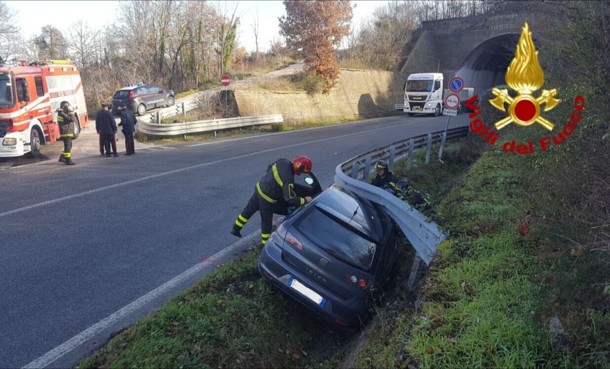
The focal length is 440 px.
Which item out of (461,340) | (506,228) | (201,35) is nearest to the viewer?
(461,340)

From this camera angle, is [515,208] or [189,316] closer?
[189,316]

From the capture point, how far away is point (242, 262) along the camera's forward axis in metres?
5.98

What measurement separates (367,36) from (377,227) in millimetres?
37153

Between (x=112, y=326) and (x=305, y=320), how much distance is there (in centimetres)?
214

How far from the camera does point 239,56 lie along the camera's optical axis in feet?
126

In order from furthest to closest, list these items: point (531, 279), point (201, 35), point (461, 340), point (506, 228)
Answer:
point (201, 35)
point (506, 228)
point (531, 279)
point (461, 340)

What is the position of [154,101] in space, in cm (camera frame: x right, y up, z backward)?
(-854, 473, -2483)

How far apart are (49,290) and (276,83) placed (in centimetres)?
2457

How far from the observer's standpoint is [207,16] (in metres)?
33.0

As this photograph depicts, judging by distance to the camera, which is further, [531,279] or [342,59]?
[342,59]

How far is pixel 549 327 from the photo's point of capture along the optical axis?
10.8 feet

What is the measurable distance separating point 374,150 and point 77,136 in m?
12.9

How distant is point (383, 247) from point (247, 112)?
65.8 feet

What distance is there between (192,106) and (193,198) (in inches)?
592

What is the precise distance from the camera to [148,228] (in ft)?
23.6

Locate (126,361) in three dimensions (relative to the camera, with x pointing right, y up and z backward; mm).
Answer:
(-1550, -1537, -3787)

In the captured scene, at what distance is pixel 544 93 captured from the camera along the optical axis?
474 centimetres

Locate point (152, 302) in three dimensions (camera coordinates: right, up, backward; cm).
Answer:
(-175, -135, -501)

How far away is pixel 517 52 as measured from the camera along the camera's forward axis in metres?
4.27

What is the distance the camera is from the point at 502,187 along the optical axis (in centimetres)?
714

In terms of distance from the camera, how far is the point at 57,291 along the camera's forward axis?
5051 millimetres

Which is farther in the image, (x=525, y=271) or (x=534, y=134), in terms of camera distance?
(x=534, y=134)
